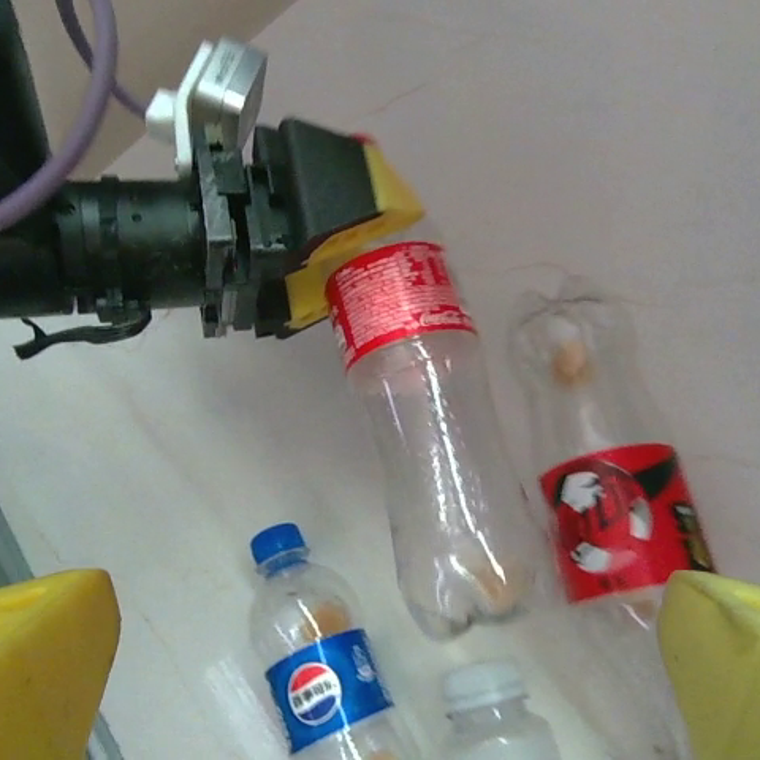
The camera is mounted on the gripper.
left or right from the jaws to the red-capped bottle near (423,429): right
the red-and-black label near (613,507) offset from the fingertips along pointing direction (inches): 6.2
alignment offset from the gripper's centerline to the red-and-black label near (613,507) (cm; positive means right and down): (+10.3, +10.5)
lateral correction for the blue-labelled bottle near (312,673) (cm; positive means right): -3.5
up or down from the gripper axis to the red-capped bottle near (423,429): down
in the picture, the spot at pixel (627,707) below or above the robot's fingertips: below
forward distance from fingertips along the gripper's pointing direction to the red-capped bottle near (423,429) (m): 0.146
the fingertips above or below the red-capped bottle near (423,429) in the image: below
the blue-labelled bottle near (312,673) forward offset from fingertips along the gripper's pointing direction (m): 0.134
